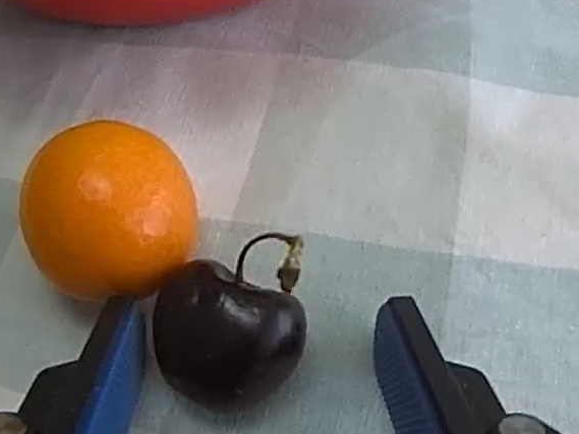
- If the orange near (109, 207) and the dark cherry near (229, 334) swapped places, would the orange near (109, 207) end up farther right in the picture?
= yes
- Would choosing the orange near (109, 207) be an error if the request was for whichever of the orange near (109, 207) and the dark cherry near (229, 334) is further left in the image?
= no
